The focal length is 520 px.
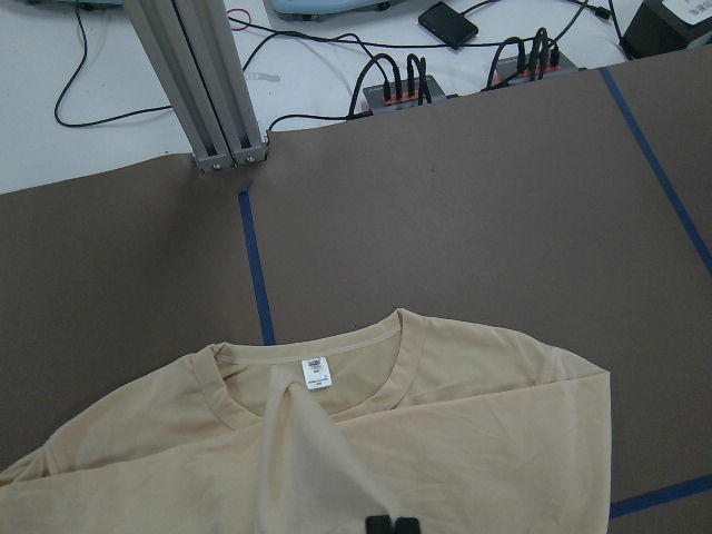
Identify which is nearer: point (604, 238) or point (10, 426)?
point (10, 426)

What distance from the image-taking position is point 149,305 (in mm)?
453

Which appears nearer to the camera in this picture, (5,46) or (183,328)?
(183,328)

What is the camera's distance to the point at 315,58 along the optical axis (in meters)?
0.70

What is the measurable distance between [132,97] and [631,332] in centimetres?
63.9

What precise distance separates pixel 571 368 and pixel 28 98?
0.72 m

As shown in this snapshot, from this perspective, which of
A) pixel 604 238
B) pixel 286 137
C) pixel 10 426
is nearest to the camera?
pixel 10 426

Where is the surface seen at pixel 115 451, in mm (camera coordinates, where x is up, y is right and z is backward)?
(-142, -190, -406)

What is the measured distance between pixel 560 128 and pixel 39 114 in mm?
632

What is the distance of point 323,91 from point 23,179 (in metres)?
0.38

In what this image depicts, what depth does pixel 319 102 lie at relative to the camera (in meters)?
0.67

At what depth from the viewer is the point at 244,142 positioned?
481 mm

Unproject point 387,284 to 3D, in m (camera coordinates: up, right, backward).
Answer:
(-0.013, 0.028, -0.459)

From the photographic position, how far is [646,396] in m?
0.42

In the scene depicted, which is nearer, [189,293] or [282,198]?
[189,293]

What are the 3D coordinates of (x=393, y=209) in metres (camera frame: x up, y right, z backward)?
(0.057, 0.035, -0.488)

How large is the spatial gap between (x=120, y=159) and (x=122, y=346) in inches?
11.62

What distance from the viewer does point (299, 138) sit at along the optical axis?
520mm

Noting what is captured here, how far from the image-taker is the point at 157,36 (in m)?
0.35

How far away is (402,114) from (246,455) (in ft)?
1.17

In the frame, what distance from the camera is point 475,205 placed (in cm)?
48.9

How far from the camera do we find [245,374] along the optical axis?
0.43m

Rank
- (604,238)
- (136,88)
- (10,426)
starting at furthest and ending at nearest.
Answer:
(136,88), (604,238), (10,426)
